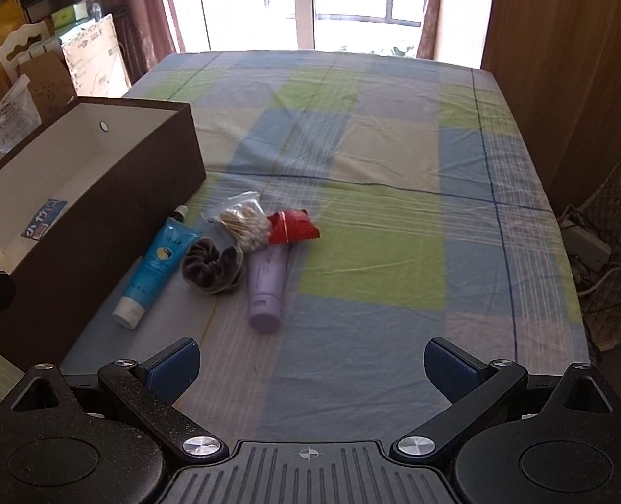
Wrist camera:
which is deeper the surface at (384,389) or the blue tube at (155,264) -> blue tube at (155,264)
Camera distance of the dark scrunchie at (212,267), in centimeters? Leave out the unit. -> 34.0
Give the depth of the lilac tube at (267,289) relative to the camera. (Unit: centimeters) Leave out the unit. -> 33.5
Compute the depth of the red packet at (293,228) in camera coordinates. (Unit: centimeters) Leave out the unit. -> 37.8
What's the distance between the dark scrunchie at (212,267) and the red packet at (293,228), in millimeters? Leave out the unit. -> 93
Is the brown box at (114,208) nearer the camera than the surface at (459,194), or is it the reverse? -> brown box at (114,208)
